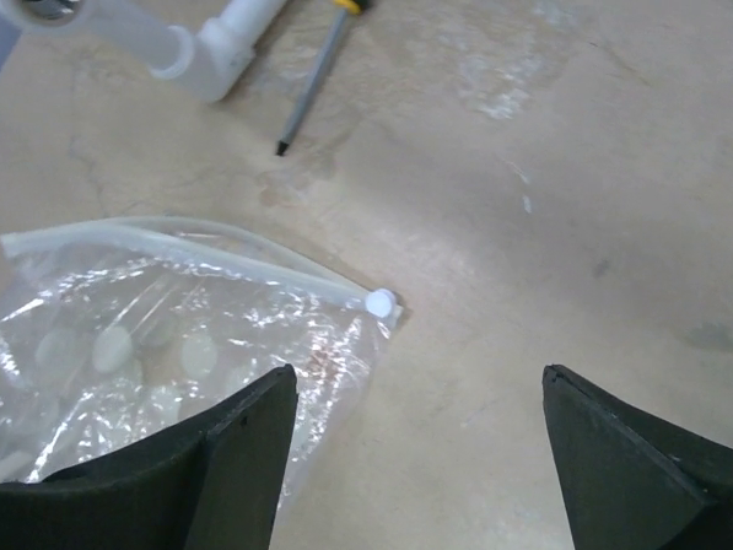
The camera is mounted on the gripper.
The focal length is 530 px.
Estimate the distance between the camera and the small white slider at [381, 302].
About 304 millimetres

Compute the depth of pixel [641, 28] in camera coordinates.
About 269 millimetres

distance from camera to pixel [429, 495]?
About 300 millimetres

